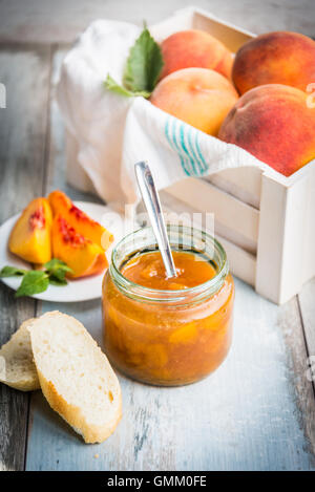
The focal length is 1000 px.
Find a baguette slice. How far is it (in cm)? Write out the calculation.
Pixel: (76, 376)
Opposite edges: (44, 315), (107, 436)
Size in the image = √((107 − 44)² + (436 − 315)²) = 136 px
True size ≈ 9.1 cm
Distance from the camera = focal length × true size ÷ size in the image = 1000 × 9.1 ÷ 136 = 66.9 cm
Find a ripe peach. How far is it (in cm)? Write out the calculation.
Pixel: (196, 98)
Opposite edges: (154, 89), (232, 105)
Size in the image = √((232 − 154)² + (105 − 89)²) = 80 px
True size ≈ 6.2 cm
Distance from the camera = focal length × true size ÷ size in the image = 1000 × 6.2 ÷ 80 = 77.5 cm
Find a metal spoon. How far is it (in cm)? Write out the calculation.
Pixel: (154, 214)
Opposite edges: (141, 162), (172, 276)
Size in the image = √((172 − 141)² + (276 − 162)²) = 118 px
True size ≈ 8.0 cm
Distance from the camera = focal length × true size ÷ size in the image = 1000 × 8.0 ÷ 118 = 67.8 cm
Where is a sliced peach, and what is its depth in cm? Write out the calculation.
Pixel: (33, 233)
Opposite edges: (27, 260), (39, 198)
Size in the image = √((39 − 27)² + (260 − 198)²) = 63 px
True size ≈ 4.9 cm
Distance from the camera = focal length × true size ÷ size in the image = 1000 × 4.9 ÷ 63 = 77.8 cm
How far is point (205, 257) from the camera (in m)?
0.703
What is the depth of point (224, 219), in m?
0.777
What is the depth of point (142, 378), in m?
0.687
